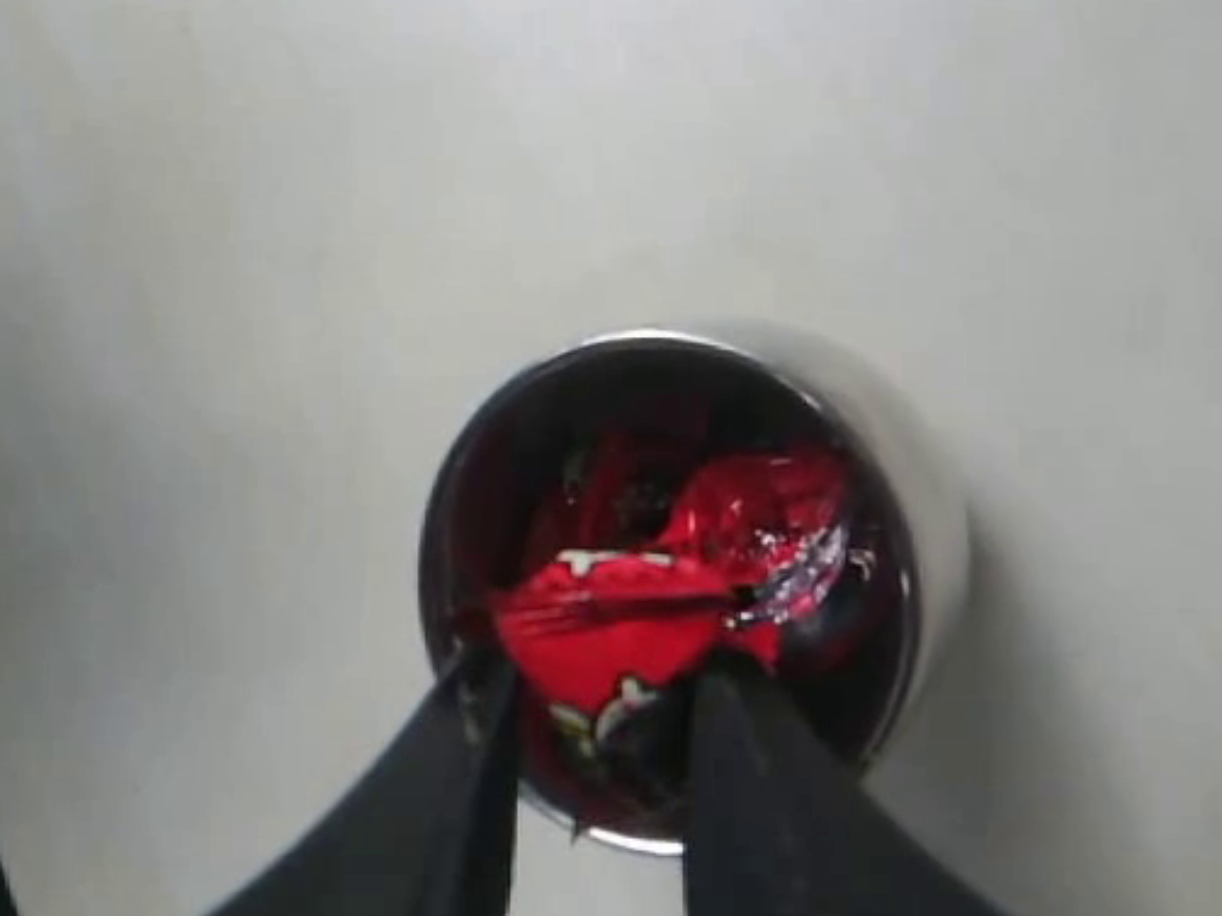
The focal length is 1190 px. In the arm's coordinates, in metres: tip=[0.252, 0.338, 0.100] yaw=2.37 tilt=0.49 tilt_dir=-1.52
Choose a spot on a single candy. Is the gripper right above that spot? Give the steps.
Single candy: pixel (618, 611)
Spot straight below the gripper: (609, 733)
Gap right in the picture ≈ 0.000 m
Gap up in the picture ≈ 0.013 m
Picture right, in the arm's axes = (cos(yaw), sin(yaw)) = (cos(2.37), sin(2.37)) = (-0.717, 0.697)
Picture up, in the arm's axes = (-sin(yaw), cos(yaw)) = (-0.697, -0.717)
Move = gap right * picture right + gap up * picture up = 0.000 * (-0.717, 0.697) + 0.013 * (-0.697, -0.717) = (-0.009, -0.009) m
Target = tip + move = (0.252, 0.338) + (-0.009, -0.009) = (0.243, 0.329) m
Distance to move = sqrt((-0.009)^2 + (-0.009)^2) = 0.013 m
Lined up (within 0.02 m)? 0.013 < 0.02, so yes
